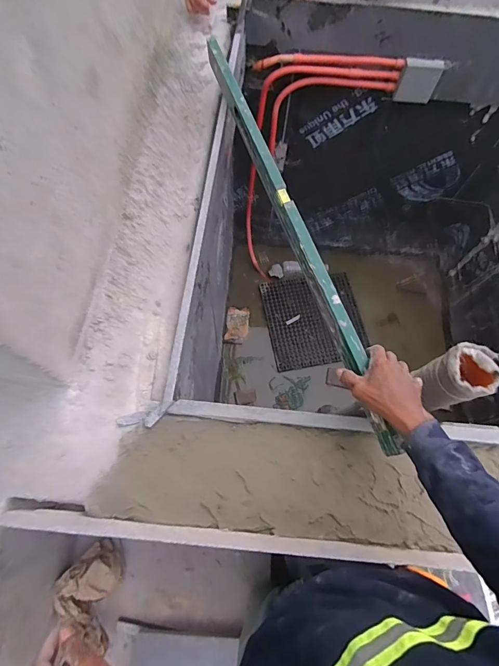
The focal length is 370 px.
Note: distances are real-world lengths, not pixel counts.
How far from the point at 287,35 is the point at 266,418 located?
3.837 feet

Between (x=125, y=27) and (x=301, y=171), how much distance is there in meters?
1.05

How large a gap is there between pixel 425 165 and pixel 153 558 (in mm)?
1692

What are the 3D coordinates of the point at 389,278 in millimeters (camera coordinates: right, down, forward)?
(774, -304, 2055)

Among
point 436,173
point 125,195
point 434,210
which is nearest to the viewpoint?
point 125,195

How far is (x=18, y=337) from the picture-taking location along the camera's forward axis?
0.52m

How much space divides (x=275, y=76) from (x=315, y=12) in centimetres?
21.5

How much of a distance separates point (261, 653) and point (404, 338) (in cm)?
179.3

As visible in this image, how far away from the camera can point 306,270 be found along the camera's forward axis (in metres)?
0.68

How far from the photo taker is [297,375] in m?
1.83

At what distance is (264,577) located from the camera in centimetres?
89.2

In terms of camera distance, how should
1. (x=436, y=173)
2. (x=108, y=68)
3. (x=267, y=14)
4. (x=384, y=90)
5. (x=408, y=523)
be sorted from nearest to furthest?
(x=408, y=523)
(x=108, y=68)
(x=267, y=14)
(x=384, y=90)
(x=436, y=173)

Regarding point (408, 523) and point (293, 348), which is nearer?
point (408, 523)

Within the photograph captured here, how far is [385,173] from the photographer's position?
1.60m

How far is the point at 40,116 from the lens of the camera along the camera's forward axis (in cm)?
50.5

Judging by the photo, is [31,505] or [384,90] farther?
[384,90]

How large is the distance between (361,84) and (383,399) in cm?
120.1

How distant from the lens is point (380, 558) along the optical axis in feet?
1.81

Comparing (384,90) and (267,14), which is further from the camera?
(384,90)

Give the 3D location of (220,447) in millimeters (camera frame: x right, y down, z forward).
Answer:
(-48, 192, 623)

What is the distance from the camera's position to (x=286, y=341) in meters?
1.91

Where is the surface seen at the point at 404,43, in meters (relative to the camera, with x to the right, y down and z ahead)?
(0.465, -0.870, 1.114)

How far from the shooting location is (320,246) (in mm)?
2062
